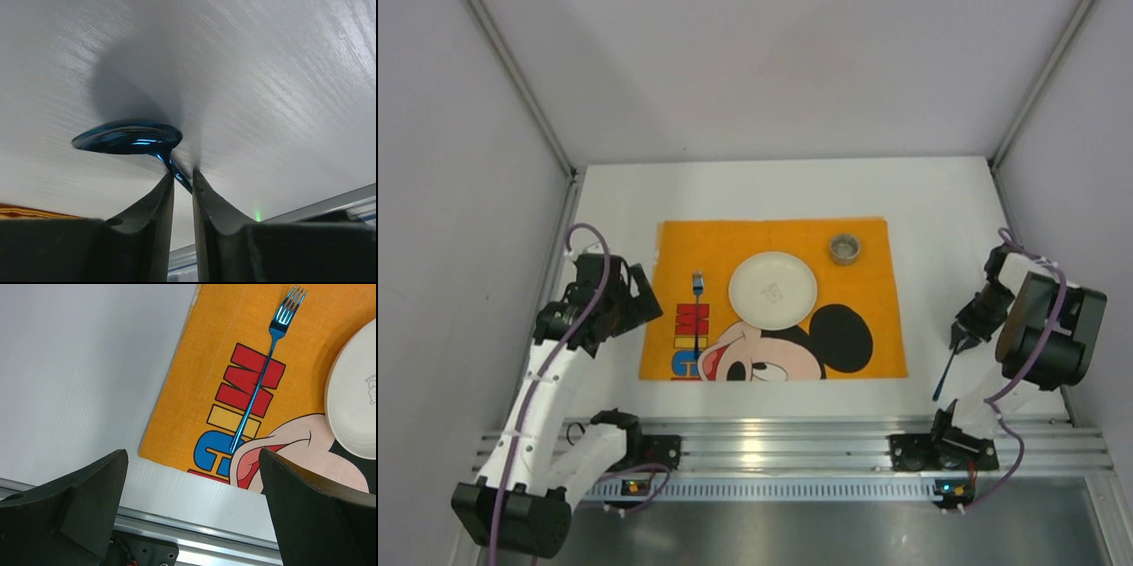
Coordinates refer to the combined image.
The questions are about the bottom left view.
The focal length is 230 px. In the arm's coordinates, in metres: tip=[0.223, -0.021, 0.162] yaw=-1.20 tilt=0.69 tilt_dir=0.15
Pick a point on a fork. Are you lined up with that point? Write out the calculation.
Fork: at (258, 384)
Spot straight below the gripper: (173, 417)
Error right in the image ≈ 0.111 m
Error up in the image ≈ 0.040 m
Image right, in the arm's axes = (cos(yaw), sin(yaw)) = (cos(-1.20), sin(-1.20)) = (0.362, -0.932)
Image up, in the arm's axes = (-sin(yaw), cos(yaw)) = (0.932, 0.362)
Move = error right × image right + error up × image up = 0.111 × (0.362, -0.932) + 0.040 × (0.932, 0.362) = (0.077, -0.089) m
Target = tip + move = (0.223, -0.021) + (0.077, -0.089) = (0.300, -0.110) m
Distance to move = √(0.077² + (-0.089)²) = 0.118 m
Lined up (within 0.02 m)? 0.118 ≥ 0.02, so no
